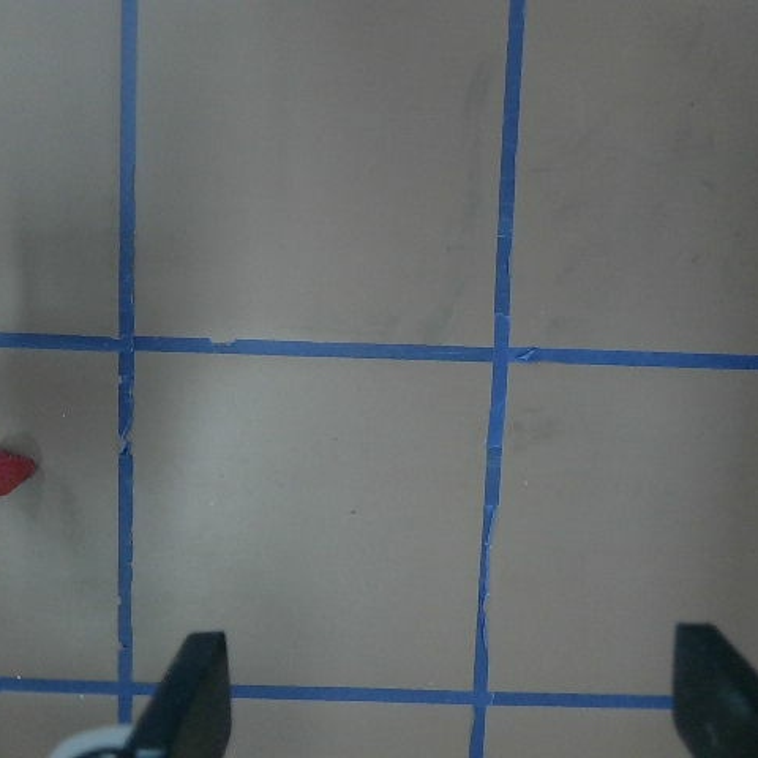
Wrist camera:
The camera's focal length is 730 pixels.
How much more must the gripper move forward for its fingers to be level with the strawberry near (3, 469)? Answer in a sentence. In the gripper's forward direction, the gap from the tips to the strawberry near (3, 469) measures 11.7 inches.
Relative to my gripper, is the strawberry near (3, 469) on the left or the right? Answer in a sentence. The lateral correction needed for the strawberry near (3, 469) is to the left.
